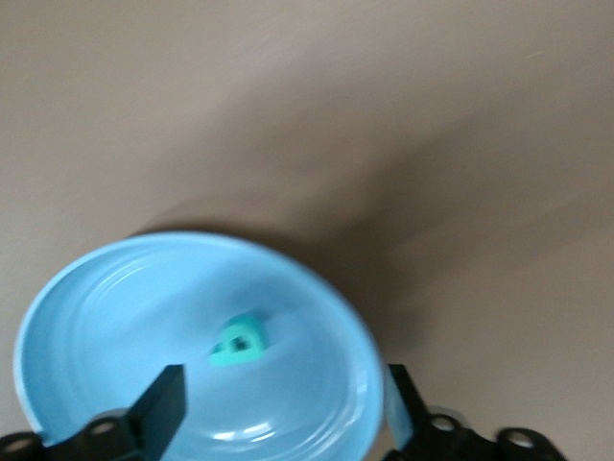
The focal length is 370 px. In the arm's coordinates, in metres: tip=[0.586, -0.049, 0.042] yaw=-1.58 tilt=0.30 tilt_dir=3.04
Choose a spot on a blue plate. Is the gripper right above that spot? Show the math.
Blue plate: at (278, 354)
Going straight down, the gripper lands at: (292, 323)
Offset right in the picture ~ -0.009 m
Offset up in the picture ~ -0.021 m
Picture right, in the arm's axes = (cos(yaw), sin(yaw)) = (cos(-1.58), sin(-1.58)) = (-0.009, -1.000)
Picture up, in the arm's axes = (-sin(yaw), cos(yaw)) = (1.000, -0.009)
Move = offset right * picture right + offset up * picture up = -0.009 * (-0.009, -1.000) + (-0.021) * (1.000, -0.009) = (-0.021, 0.009) m
Goal = tip + move = (0.586, -0.049) + (-0.021, 0.009) = (0.565, -0.040) m
Distance to move = sqrt((-0.021)**2 + 0.009**2) = 0.023 m
Lined up (within 0.02 m)? 0.023 >= 0.02, so no
